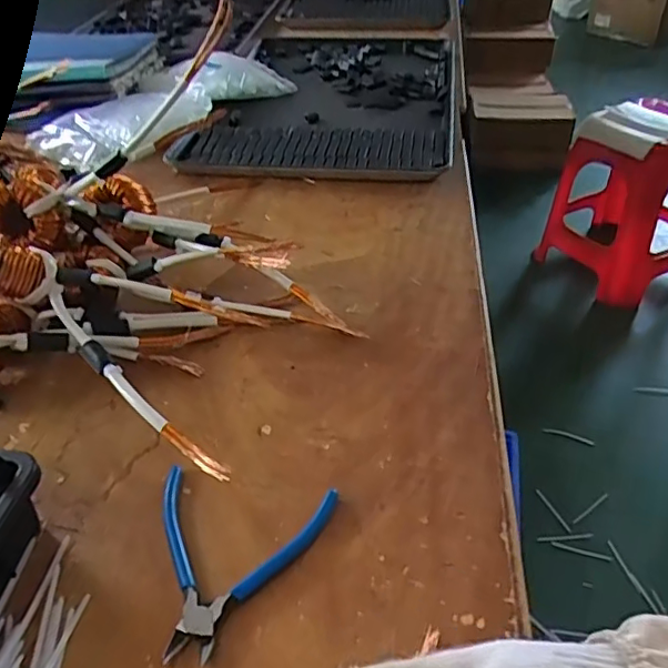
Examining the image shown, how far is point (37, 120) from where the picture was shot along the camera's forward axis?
3.338 ft

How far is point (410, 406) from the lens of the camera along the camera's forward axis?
546mm

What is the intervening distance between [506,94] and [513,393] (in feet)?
4.816

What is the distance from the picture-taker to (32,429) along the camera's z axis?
0.537 meters

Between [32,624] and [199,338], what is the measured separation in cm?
27.9

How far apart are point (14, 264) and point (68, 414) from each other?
13.9cm

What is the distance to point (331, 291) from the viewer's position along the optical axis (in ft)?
2.185

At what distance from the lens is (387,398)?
553 millimetres

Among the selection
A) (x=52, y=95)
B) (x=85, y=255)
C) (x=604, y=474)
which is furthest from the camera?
(x=604, y=474)

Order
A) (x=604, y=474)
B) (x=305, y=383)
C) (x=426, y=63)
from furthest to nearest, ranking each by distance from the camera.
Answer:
(x=604, y=474), (x=426, y=63), (x=305, y=383)

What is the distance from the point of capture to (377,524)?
0.457 m

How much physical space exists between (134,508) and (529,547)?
3.161 feet

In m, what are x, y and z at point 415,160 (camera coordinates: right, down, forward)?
(0.108, -0.231, 0.849)

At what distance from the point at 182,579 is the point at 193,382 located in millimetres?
195

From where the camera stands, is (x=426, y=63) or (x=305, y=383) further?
(x=426, y=63)

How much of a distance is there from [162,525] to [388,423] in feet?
0.633

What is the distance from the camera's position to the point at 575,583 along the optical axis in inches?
46.71

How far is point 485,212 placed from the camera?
2.579 m

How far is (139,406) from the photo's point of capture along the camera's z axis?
514 mm

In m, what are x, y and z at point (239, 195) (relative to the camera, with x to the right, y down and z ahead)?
(-0.124, -0.181, 0.838)

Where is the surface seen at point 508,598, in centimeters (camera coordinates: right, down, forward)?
(11.3, 17.1, 41.4)

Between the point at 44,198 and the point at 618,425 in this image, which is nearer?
the point at 44,198

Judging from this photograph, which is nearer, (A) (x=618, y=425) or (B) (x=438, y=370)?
(B) (x=438, y=370)
